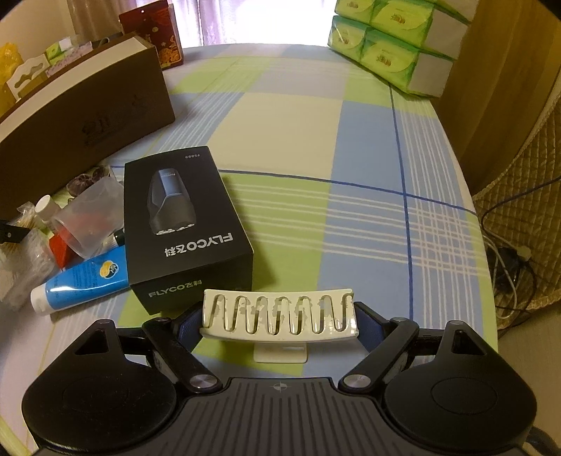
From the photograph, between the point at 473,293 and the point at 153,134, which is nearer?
the point at 473,293

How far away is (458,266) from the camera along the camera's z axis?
0.642ft

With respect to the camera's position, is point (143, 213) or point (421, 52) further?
point (421, 52)

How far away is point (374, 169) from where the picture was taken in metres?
0.255

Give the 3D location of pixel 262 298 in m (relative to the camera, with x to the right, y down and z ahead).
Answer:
(-0.008, 0.027, 0.126)

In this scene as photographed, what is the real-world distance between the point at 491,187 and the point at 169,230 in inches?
35.81

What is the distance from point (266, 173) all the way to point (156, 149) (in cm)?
15.0

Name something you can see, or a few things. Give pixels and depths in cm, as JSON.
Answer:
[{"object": "checked counter", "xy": [350, 210], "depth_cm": 22.9}, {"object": "white plastic toothed hair clip", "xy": [278, 314], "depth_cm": 12.0}, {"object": "black shaver box", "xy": [185, 224], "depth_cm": 16.3}]

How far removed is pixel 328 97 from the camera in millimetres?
335

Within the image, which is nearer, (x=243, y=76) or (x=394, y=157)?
(x=394, y=157)

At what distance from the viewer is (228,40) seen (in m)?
1.124

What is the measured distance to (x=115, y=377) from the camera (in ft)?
0.167

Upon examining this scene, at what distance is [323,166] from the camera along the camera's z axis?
25.8 cm

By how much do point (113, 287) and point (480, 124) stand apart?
0.885 meters

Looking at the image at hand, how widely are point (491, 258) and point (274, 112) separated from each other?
0.670 metres

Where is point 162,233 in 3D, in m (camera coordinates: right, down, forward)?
(-0.075, -0.006, 0.157)

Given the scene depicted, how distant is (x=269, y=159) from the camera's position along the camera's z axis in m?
0.265

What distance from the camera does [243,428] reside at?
4.2cm
